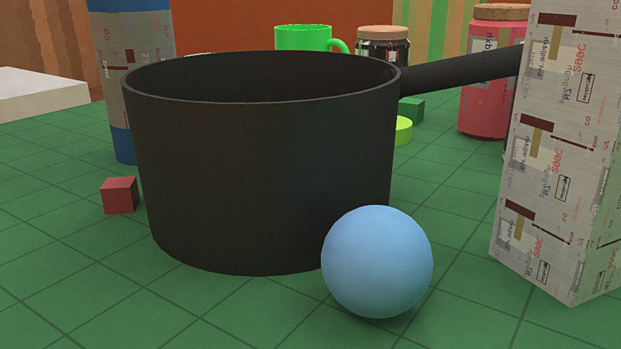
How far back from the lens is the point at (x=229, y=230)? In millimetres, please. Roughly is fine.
283 millimeters
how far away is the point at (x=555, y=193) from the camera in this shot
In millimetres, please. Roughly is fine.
260 millimeters
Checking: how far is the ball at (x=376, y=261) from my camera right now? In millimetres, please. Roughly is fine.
227 millimeters
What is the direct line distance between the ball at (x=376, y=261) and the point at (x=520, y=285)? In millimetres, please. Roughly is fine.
117 millimeters
